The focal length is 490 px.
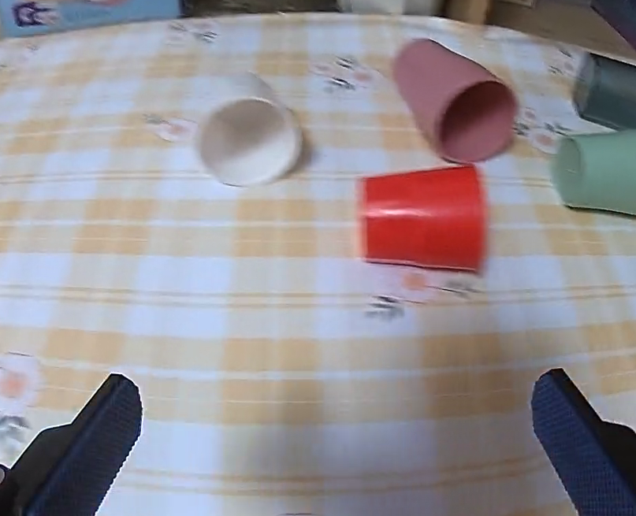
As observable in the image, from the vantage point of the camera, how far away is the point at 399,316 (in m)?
0.271

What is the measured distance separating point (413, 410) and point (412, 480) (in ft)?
0.123

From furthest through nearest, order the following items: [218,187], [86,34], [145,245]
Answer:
[86,34]
[218,187]
[145,245]

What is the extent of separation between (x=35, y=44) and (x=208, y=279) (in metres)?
0.426

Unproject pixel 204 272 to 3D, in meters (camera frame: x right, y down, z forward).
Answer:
(-0.067, 0.009, 0.282)

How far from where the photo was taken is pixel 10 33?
0.537 m

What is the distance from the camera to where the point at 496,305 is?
0.277m

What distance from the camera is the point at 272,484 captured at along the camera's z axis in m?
0.210

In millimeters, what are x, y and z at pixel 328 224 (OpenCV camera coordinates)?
(7, -22, 311)

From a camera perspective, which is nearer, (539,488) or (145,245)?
(539,488)

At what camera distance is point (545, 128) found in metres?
0.399

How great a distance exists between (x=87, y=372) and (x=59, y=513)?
18.5cm

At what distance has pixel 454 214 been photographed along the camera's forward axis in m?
0.248

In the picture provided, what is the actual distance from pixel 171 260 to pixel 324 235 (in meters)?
0.096

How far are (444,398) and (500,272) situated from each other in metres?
0.097

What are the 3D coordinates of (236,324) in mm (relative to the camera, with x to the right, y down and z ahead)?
(-45, 36, 262)

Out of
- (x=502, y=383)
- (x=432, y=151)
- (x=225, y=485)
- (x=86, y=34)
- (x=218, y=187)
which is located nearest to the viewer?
(x=225, y=485)

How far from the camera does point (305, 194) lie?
1.074 feet

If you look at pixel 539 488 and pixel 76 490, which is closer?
pixel 76 490

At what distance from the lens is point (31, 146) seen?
0.351m

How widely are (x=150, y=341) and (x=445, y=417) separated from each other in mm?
161

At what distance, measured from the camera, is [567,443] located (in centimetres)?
9.0

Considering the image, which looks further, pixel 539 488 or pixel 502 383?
pixel 502 383
